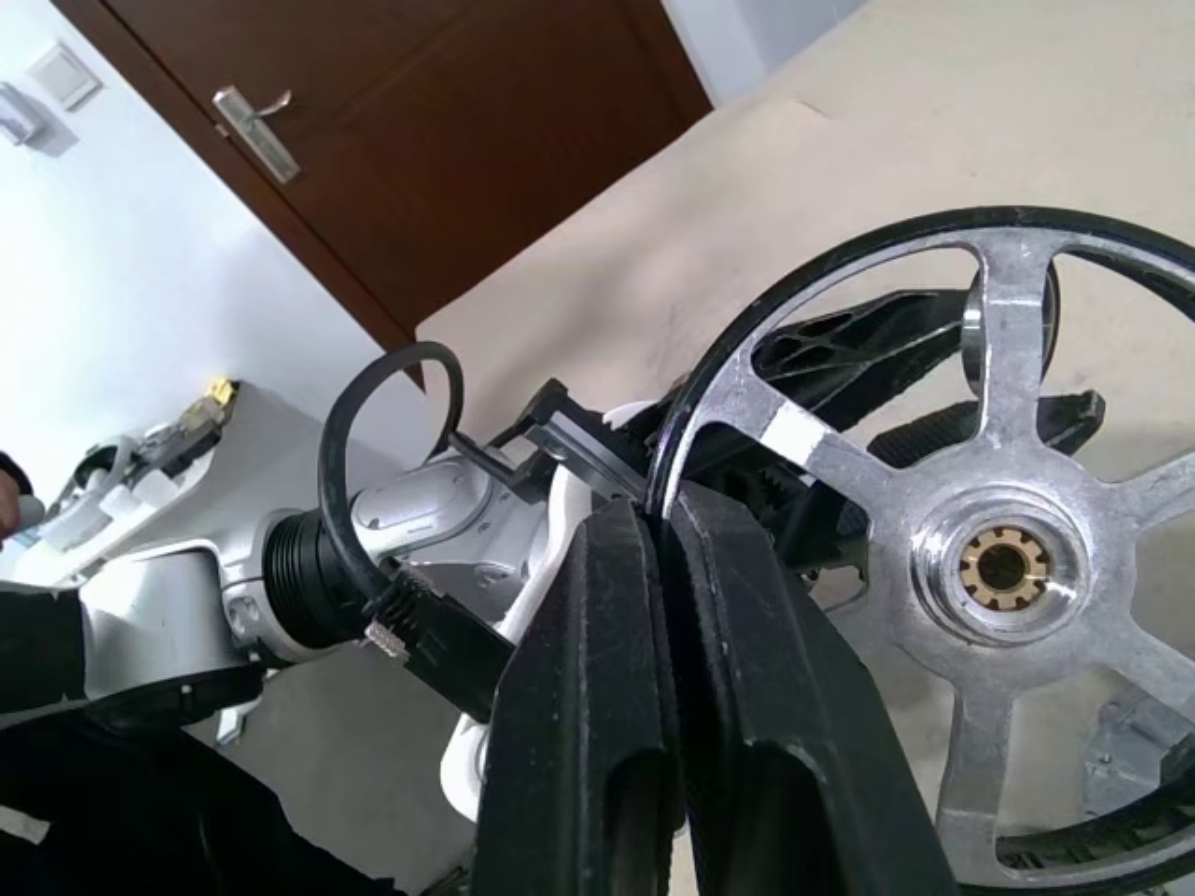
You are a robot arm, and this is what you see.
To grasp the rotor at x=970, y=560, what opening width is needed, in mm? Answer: About 12 mm, judging by the image.
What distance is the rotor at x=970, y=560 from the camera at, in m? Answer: Estimated at 0.096 m.
